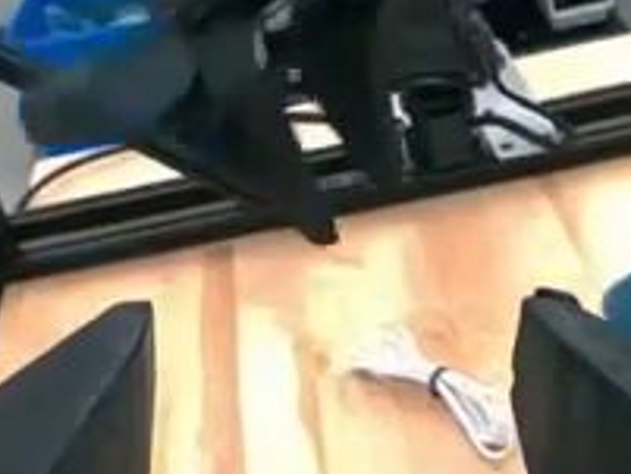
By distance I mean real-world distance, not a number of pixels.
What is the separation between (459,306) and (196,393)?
18.2cm

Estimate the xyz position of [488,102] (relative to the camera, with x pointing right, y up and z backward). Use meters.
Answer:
(0.132, 0.106, -0.797)

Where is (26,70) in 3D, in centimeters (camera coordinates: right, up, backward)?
(-20.4, 11.7, -69.3)

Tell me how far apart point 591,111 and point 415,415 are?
332 millimetres

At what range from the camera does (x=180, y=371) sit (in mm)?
674

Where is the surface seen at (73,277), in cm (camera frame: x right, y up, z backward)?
(-18.9, -3.1, -78.0)

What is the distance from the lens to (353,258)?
29.28 inches

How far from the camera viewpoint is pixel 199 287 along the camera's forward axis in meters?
0.75

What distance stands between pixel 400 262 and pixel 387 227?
4.2cm

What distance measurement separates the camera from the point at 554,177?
78.0 centimetres

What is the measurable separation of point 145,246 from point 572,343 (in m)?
0.71

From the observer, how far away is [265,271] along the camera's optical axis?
74.7 centimetres

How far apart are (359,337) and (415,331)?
0.04 metres

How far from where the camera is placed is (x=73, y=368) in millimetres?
85

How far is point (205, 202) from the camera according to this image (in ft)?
2.66

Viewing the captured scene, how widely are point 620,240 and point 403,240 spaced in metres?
0.15

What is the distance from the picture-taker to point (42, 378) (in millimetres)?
83

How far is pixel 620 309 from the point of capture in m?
0.55
